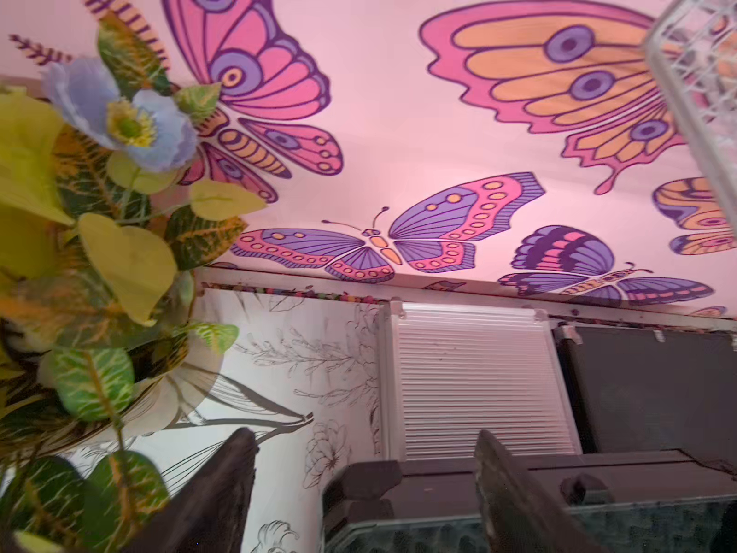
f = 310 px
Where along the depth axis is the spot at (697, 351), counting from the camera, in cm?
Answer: Around 41.9 centimetres
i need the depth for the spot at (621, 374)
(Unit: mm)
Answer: Around 378 millimetres
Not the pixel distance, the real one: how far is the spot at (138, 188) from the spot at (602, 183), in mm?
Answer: Around 359 millimetres
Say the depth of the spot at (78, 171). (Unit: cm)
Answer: Around 16.5 centimetres
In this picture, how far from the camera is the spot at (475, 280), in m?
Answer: Around 0.439 metres
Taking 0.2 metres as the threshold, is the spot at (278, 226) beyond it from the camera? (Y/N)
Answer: Y
